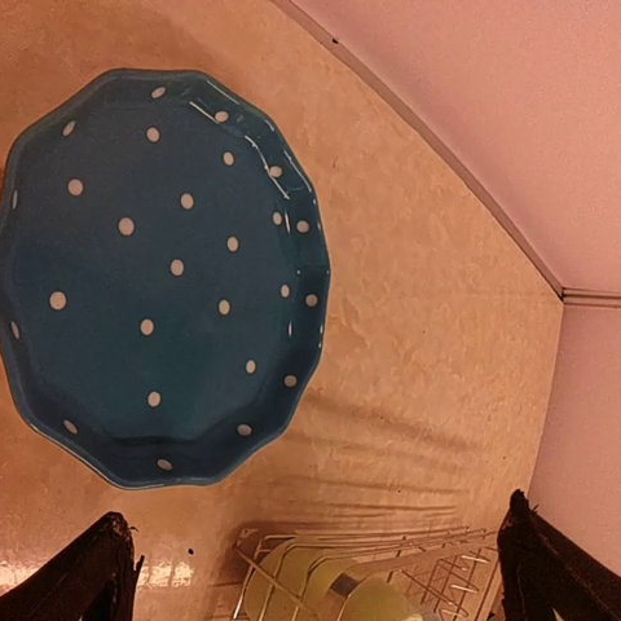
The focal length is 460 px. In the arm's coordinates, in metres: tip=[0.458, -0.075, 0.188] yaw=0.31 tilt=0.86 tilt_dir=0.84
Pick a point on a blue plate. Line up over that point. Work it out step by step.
Blue plate: pixel (154, 272)
Where the gripper would land: (106, 417)
Gap right in the image ≈ 0.029 m
Gap up in the image ≈ 0.064 m
Image right, in the arm's axes = (cos(yaw), sin(yaw)) = (cos(0.31), sin(0.31)) = (0.952, 0.305)
Image up, in the arm's axes = (-sin(yaw), cos(yaw)) = (-0.305, 0.952)
Move = gap right × image right + gap up × image up = 0.029 × (0.952, 0.305) + 0.064 × (-0.305, 0.952) = (0.008, 0.070) m
New position = tip + move = (0.458, -0.075) + (0.008, 0.070) = (0.466, -0.005) m
Distance to move = √(0.008² + 0.070²) = 0.070 m
Lined up already (within 0.02 m)? 0.070 ≥ 0.02, so no
